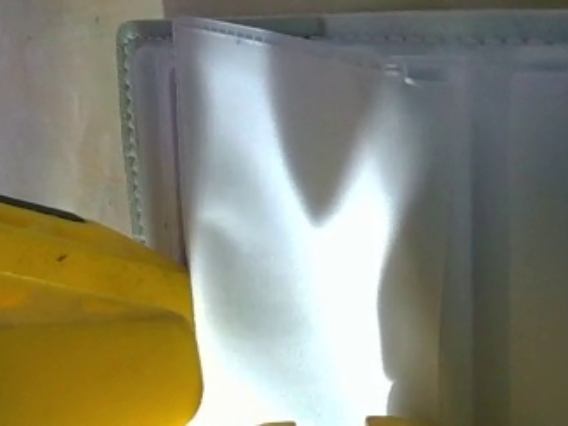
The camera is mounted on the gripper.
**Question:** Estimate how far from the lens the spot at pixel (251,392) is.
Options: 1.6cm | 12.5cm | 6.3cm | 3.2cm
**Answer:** 12.5cm

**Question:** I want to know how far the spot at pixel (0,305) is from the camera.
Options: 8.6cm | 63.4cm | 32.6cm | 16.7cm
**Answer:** 8.6cm

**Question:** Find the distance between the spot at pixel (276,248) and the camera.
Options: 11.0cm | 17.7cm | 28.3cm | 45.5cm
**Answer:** 11.0cm

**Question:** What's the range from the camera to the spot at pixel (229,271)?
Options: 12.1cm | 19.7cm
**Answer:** 12.1cm

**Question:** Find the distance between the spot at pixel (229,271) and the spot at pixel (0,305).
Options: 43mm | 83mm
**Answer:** 43mm

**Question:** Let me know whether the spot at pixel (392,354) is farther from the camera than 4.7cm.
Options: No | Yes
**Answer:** Yes

